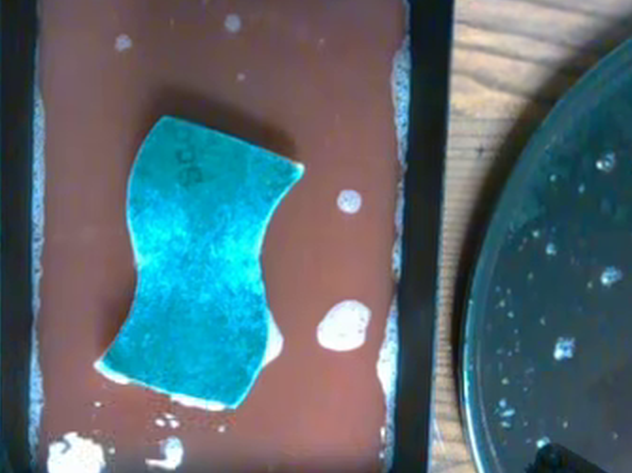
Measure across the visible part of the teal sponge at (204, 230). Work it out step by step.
Real size ≈ 11.6 cm
Edges: (171, 398), (224, 134)
Apparent size = √((224 − 171)² + (398 − 134)²) = 269 px
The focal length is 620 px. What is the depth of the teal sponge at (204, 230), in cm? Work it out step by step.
Depth = focal length × real size ÷ apparent size = 620 × 11.6 ÷ 269 = 26.7 cm
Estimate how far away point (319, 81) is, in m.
0.29
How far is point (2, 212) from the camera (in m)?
0.26
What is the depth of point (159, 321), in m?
0.26
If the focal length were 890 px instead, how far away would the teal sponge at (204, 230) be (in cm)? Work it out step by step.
Depth = focal length × real size ÷ apparent size = 890 × 11.6 ÷ 269 = 38.4 cm
